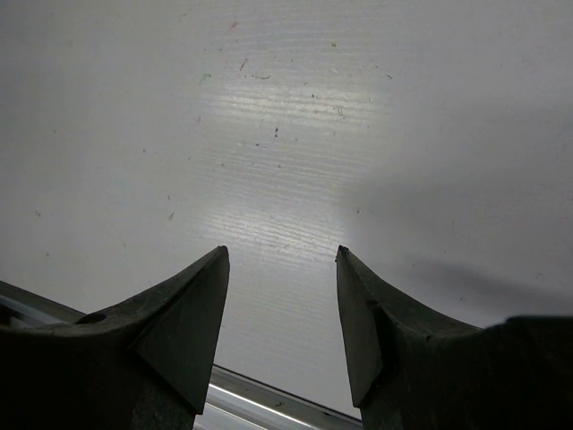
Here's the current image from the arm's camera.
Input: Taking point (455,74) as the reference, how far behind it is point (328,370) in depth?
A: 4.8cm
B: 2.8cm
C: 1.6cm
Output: A
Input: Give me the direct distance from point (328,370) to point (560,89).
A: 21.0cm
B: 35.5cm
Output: A
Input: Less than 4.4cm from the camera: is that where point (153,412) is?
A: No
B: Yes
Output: A
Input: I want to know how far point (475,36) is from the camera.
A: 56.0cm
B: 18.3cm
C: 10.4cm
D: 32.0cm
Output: B
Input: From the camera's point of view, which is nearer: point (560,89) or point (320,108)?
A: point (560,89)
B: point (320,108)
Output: A
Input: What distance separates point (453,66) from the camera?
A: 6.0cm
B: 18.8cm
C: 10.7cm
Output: B
